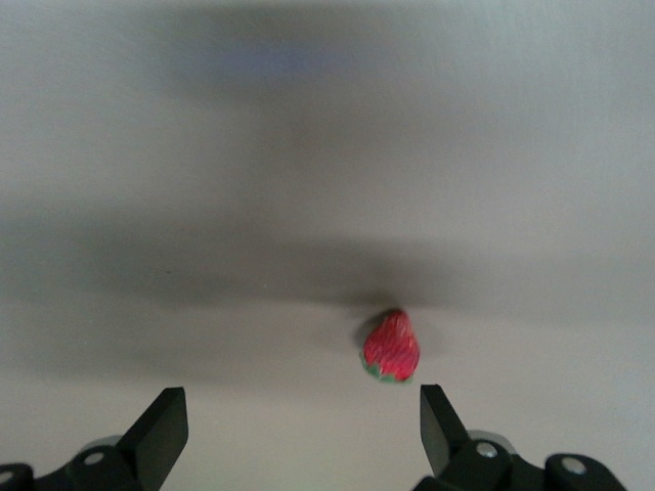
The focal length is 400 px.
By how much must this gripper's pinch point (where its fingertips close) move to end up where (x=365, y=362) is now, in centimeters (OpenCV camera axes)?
(3.0, 0.1, 4.5)

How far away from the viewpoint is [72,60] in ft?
0.529

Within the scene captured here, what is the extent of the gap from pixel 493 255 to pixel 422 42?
104 millimetres

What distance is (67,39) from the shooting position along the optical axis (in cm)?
15.7

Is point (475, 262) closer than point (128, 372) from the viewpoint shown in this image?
Yes

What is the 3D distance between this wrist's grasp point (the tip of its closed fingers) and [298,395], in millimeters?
100

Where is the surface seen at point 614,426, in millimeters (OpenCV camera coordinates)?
(179, 113, 247)

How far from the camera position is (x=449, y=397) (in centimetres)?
24.6

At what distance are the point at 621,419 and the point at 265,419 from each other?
22.7cm

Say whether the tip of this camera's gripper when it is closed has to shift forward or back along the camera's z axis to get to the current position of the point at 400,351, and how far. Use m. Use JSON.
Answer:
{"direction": "forward", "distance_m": 0.037}

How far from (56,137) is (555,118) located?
0.216 meters

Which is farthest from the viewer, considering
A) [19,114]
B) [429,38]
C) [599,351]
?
[599,351]

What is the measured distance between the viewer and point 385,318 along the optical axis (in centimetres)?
20.9

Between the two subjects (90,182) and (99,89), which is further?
(90,182)

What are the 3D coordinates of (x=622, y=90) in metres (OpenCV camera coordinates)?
(0.112, -0.060, 0.150)

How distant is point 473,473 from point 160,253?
0.176m

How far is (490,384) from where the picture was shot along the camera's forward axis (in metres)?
0.240

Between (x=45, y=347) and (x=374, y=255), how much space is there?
0.725 feet

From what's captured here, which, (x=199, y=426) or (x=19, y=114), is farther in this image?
(x=199, y=426)

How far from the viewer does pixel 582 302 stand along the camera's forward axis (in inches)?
8.04

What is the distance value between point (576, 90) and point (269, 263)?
155 mm

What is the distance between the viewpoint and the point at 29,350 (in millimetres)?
255

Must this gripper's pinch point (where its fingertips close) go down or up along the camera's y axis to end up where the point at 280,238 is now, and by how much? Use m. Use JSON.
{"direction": "up", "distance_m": 0.064}

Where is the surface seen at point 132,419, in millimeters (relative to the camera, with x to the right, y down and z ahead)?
(-140, 123, 278)

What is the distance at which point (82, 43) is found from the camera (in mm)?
157

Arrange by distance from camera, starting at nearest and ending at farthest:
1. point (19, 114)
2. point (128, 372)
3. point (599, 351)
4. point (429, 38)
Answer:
1. point (429, 38)
2. point (19, 114)
3. point (599, 351)
4. point (128, 372)

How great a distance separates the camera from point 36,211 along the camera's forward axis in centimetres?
20.2
